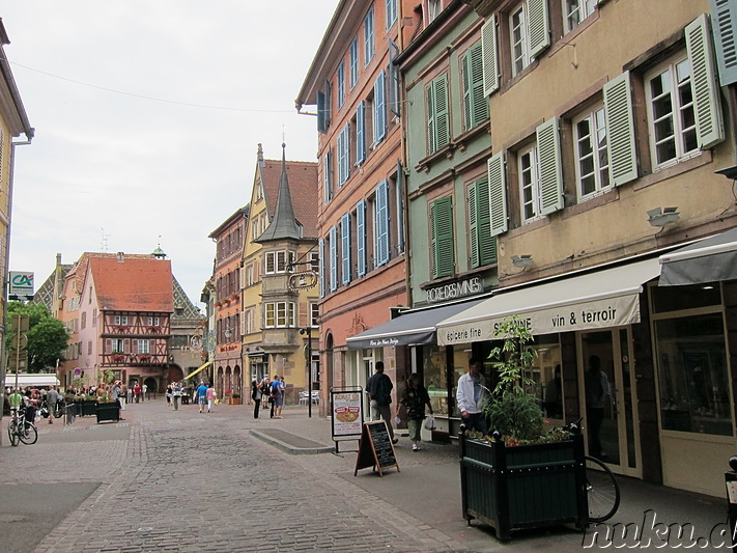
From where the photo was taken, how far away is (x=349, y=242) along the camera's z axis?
25055 mm

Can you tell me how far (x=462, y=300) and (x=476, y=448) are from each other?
312 inches

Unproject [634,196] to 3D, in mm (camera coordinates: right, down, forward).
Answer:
(3566, -1069, 10077)

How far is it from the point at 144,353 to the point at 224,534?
68.1 meters

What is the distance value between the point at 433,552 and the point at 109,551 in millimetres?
3196

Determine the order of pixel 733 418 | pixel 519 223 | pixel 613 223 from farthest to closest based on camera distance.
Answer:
pixel 519 223 > pixel 613 223 > pixel 733 418

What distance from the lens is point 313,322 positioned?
45726 millimetres

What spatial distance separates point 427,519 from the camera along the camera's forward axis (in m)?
8.55

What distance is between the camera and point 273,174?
5070 centimetres

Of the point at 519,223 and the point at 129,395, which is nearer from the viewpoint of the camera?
the point at 519,223

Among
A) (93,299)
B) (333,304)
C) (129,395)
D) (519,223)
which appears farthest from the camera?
(93,299)

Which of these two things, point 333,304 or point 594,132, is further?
point 333,304

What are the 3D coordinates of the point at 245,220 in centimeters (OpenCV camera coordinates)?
(-911, -413, 5499)

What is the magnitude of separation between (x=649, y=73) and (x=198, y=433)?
1798cm

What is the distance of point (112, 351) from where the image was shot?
7124 centimetres

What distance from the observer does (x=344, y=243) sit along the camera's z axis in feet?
84.0

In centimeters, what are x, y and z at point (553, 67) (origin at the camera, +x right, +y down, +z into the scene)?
(296, -334, 1205)

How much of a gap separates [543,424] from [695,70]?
456 centimetres

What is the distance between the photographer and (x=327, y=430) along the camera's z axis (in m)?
22.3

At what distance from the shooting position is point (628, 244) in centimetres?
1014

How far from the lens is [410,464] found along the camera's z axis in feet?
43.3

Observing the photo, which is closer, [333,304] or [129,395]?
[333,304]

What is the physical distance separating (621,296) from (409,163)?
11237 mm
